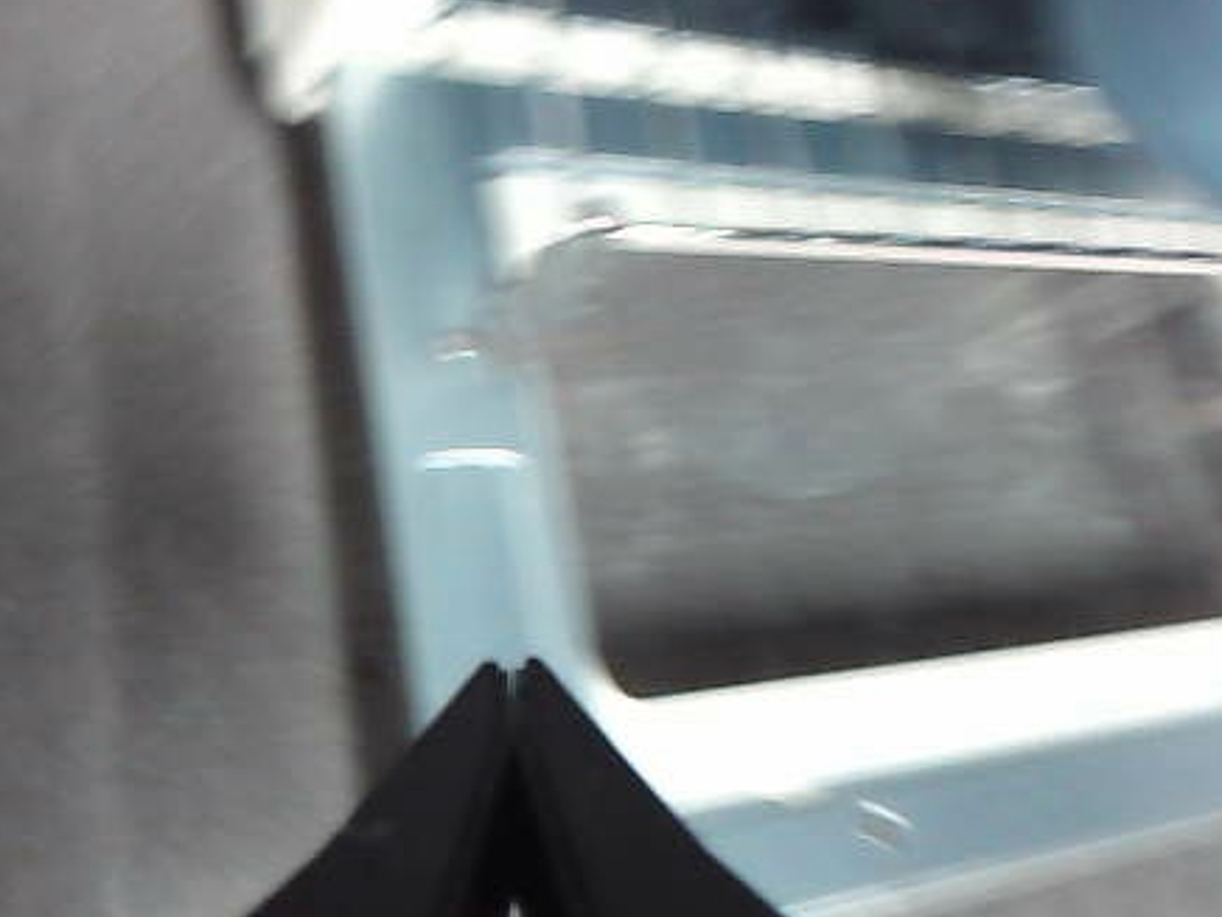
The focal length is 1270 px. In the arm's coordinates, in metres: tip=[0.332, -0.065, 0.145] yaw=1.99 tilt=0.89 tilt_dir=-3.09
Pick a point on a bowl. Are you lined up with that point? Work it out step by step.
Bowl: at (1195, 82)
Where the gripper would land if it went straight down: (236, 843)
Offset right in the picture ~ 0.171 m
Offset up in the picture ~ 0.149 m
Picture right, in the arm's axes = (cos(yaw), sin(yaw)) = (cos(1.99), sin(1.99)) = (-0.407, 0.913)
Picture up, in the arm's axes = (-sin(yaw), cos(yaw)) = (-0.913, -0.407)
Move = offset right * picture right + offset up * picture up = 0.171 * (-0.407, 0.913) + 0.149 * (-0.913, -0.407) = (-0.206, 0.095) m
New position = tip + move = (0.332, -0.065) + (-0.206, 0.095) = (0.126, 0.030) m
Distance to move = sqrt((-0.206)**2 + 0.095**2) = 0.227 m
Lined up (within 0.02 m)? 0.227 >= 0.02, so no
